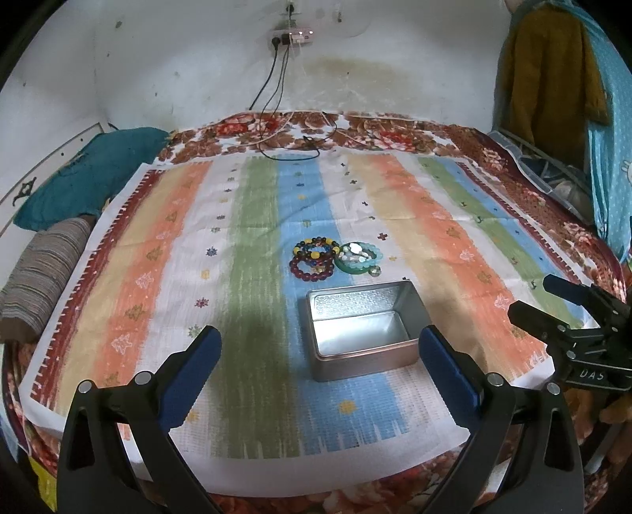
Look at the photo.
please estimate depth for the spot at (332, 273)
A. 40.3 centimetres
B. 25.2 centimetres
A
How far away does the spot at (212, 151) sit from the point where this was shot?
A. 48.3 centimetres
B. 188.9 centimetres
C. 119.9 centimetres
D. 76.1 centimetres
D
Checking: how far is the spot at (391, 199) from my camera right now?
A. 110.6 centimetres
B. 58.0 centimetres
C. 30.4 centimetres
B
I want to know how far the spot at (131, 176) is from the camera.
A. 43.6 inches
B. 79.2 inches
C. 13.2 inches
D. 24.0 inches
D
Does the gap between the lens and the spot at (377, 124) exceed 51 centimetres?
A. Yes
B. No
A
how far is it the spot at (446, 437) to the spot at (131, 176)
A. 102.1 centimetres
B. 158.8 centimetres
A
